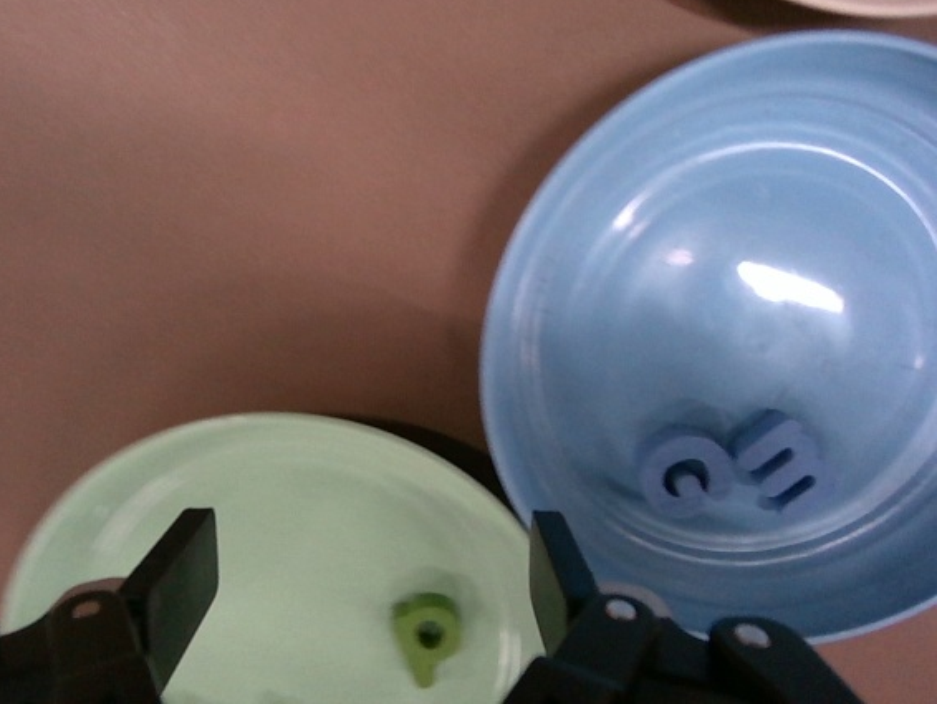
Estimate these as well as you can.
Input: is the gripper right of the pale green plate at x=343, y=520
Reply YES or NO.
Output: YES
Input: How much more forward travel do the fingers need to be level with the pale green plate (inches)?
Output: 2.7 in
